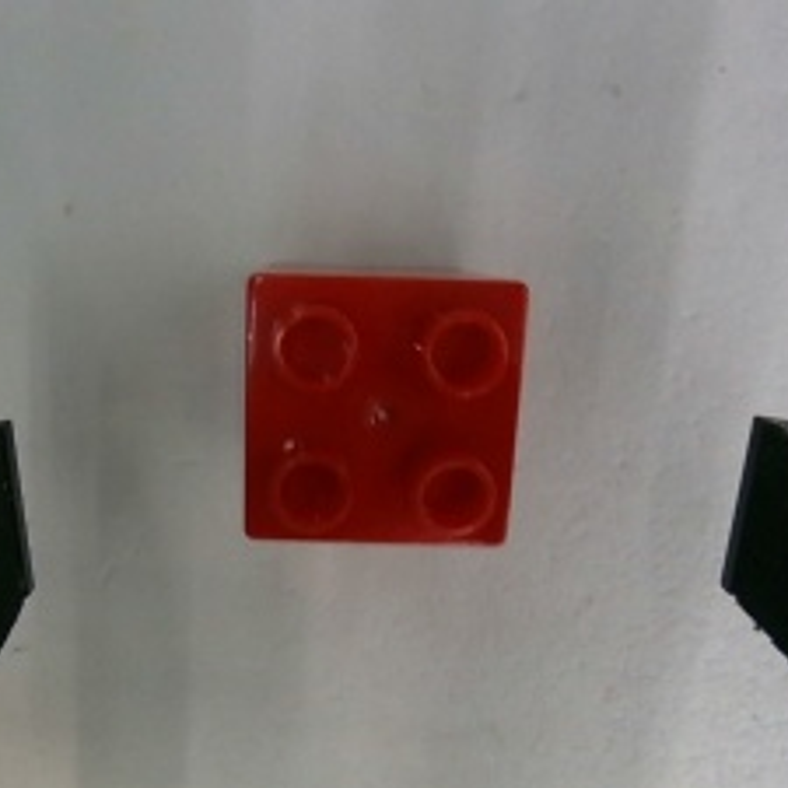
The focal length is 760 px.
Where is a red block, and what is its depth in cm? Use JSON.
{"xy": [383, 408], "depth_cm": 8.9}
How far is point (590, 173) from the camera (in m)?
0.122
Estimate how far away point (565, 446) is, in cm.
13.1
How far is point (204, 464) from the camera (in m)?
0.130
